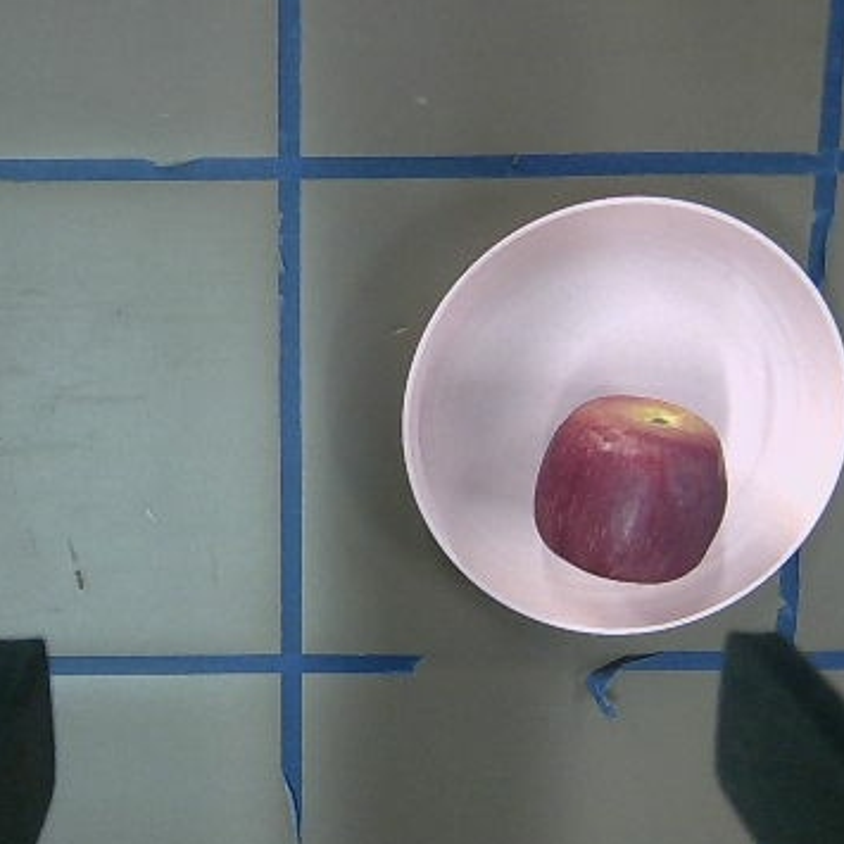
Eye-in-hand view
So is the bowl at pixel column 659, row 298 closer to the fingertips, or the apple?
the apple
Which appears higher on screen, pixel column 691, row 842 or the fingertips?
the fingertips
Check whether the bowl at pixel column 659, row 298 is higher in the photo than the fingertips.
yes
